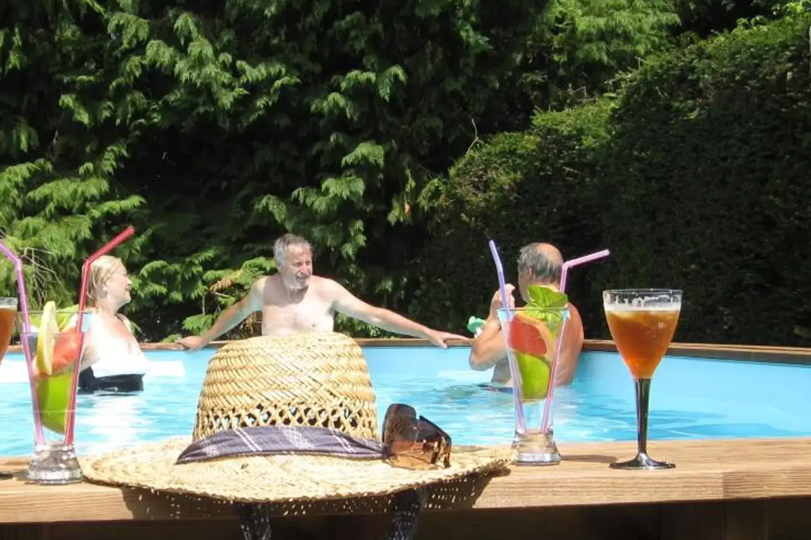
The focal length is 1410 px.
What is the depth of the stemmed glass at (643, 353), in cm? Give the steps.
Edges: (641, 288), (641, 469)
Physical size ≈ 20.9 cm
Apparent size = 469 - 288 = 181 px
Depth = focal length · physical size / apparent size = 1410 · 20.9 / 181 = 162.8 cm
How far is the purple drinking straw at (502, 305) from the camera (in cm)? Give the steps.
Edges: (493, 239), (503, 385)
Physical size ≈ 17.6 cm
Apparent size = √((503 - 493)² + (385 - 239)²) = 146 px
Depth = focal length · physical size / apparent size = 1410 · 17.6 / 146 = 170.0 cm
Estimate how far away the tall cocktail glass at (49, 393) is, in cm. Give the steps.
Edges: (54, 302), (53, 483)
Physical size ≈ 20.4 cm
Apparent size = √((54 - 53)² + (483 - 302)²) = 181 px
Depth = focal length · physical size / apparent size = 1410 · 20.4 / 181 = 158.9 cm
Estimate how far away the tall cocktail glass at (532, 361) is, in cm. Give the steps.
Edges: (522, 310), (538, 465)
Physical size ≈ 18.8 cm
Apparent size = √((538 - 522)² + (465 - 310)²) = 156 px
Depth = focal length · physical size / apparent size = 1410 · 18.8 / 156 = 169.9 cm
